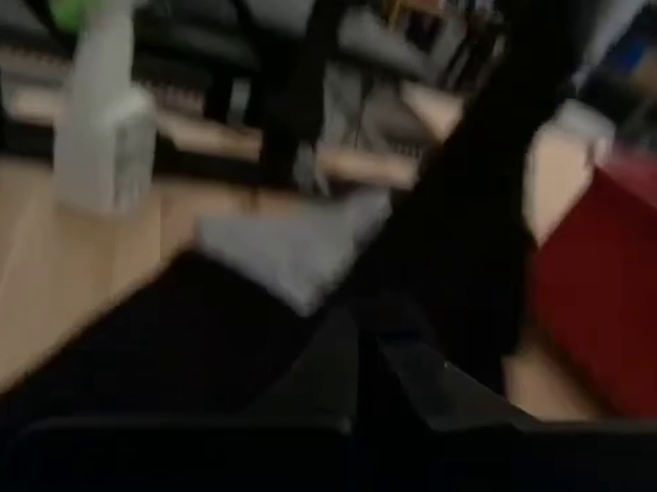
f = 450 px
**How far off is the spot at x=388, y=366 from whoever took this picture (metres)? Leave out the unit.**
0.076

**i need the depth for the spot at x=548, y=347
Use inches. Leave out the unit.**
23.6

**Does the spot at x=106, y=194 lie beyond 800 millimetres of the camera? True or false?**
false

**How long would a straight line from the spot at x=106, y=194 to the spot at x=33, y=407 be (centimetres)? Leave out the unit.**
23.2

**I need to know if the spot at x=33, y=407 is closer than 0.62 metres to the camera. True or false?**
true

